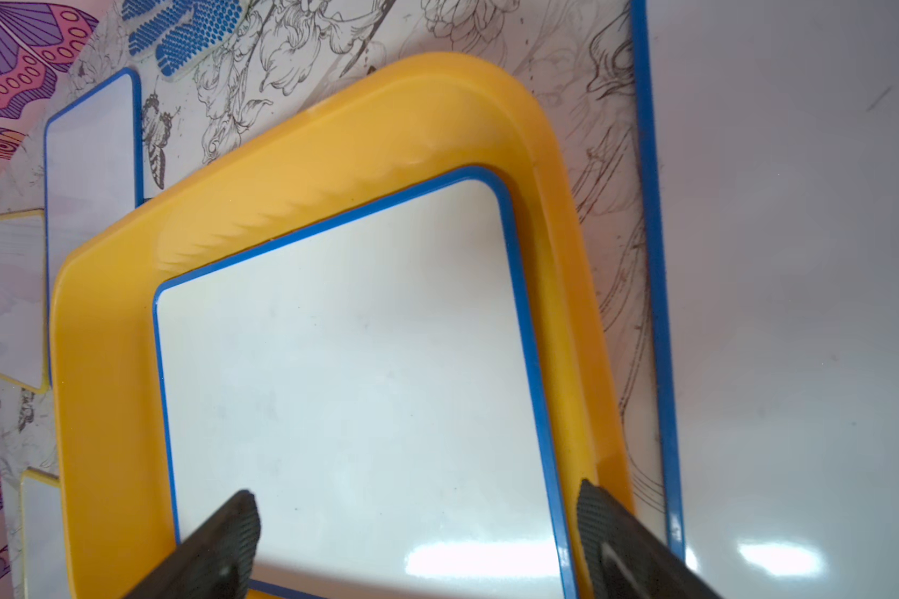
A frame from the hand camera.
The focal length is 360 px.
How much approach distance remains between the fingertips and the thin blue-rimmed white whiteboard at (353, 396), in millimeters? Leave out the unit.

108

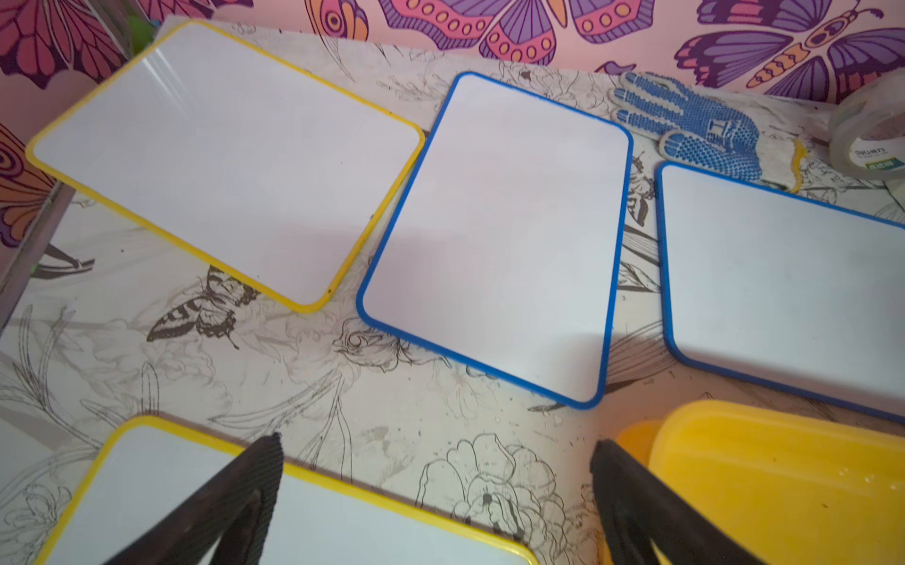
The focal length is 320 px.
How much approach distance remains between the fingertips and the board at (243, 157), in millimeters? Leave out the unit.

249

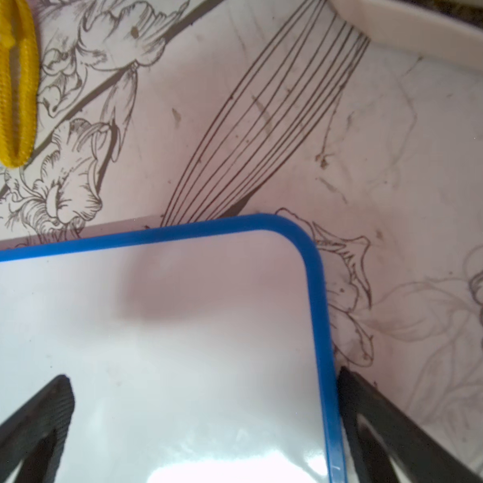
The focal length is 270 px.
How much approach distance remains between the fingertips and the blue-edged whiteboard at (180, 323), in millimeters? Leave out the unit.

25

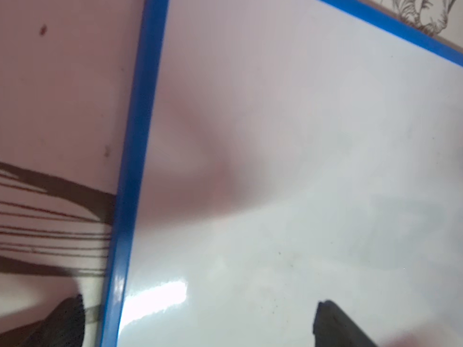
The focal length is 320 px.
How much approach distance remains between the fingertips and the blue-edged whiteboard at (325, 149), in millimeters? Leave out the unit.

49

